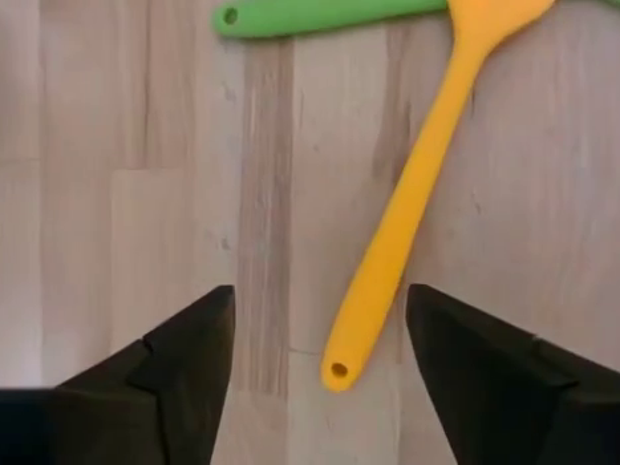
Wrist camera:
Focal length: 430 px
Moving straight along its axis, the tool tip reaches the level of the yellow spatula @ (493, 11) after 6.8 cm.
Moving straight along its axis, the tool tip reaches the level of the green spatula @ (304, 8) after 9.5 cm.
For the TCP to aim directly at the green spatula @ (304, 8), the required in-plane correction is 0.0 cm left and 7.8 cm up.
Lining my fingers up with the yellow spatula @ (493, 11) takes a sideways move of 6.3 cm right.
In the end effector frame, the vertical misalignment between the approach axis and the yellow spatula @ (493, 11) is 7.4 cm up.
